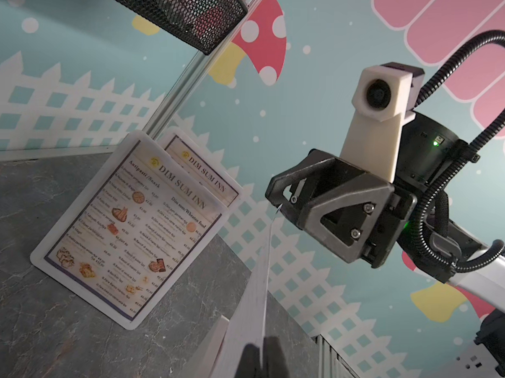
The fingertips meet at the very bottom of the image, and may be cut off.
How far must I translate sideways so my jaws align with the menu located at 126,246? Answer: Something like 18.0 cm left.
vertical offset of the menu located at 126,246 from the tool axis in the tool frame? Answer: The gripper should go 14.0 cm down.
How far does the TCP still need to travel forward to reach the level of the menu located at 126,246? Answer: Estimated 25.7 cm.
